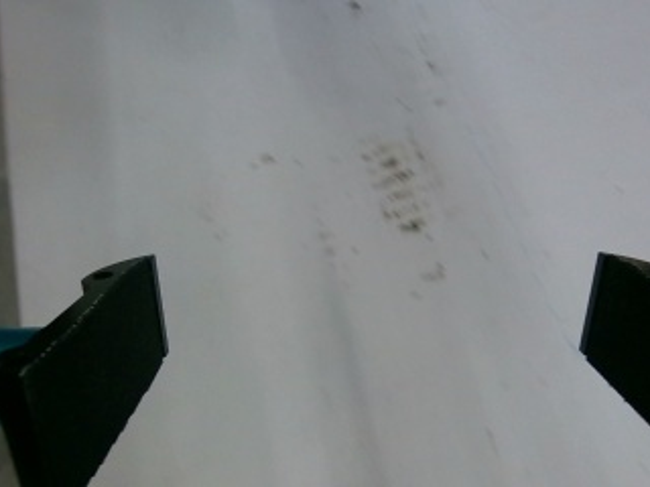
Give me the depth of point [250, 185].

Approximately 28.4 cm.

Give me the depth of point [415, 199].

Approximately 28.3 cm.

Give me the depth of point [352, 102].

Approximately 30.5 cm.

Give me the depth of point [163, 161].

Approximately 28.7 cm.

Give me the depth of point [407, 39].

Approximately 32.3 cm.

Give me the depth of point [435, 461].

Approximately 23.5 cm.

